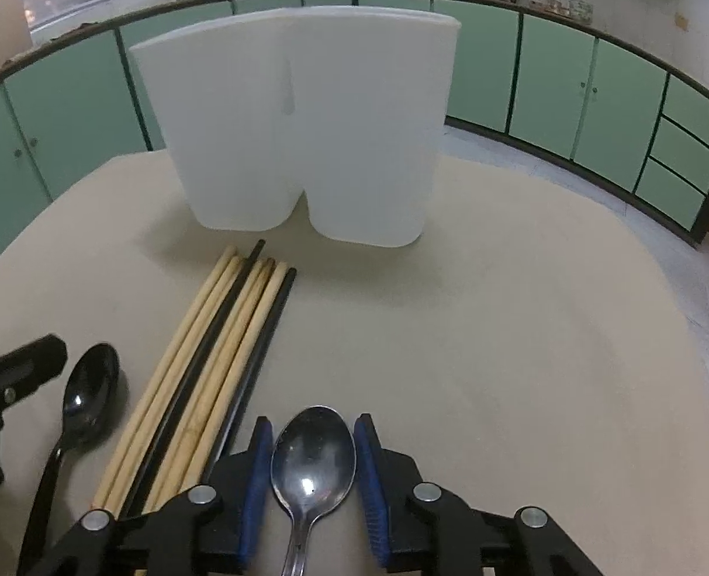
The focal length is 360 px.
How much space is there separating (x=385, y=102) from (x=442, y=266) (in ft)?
0.30

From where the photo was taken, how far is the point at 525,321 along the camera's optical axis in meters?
0.16

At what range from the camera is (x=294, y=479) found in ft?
0.32

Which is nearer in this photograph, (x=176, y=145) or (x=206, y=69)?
(x=206, y=69)

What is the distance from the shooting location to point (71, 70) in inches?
28.80

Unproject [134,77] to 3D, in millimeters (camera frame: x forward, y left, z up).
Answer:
(945, 745, 794)

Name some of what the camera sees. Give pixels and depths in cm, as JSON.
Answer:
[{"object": "white two-compartment holder", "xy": [301, 129], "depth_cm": 15.3}, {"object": "shiny steel spoon", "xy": [311, 462], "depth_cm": 10.2}, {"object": "chopsticks", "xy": [220, 357], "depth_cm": 13.9}]

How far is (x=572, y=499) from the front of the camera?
10.1 centimetres

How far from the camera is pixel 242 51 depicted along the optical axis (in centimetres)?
11.9

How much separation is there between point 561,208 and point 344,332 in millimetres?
207

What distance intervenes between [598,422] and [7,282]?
0.40 m

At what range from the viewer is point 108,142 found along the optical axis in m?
0.99

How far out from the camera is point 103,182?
28.7 cm

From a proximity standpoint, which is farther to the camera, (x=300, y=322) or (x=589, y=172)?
(x=589, y=172)

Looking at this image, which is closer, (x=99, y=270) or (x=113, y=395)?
(x=113, y=395)

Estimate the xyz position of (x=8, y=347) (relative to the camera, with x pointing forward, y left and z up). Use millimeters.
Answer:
(143, 214, -29)

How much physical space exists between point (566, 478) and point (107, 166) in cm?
46.5

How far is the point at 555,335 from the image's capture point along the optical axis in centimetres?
15.7
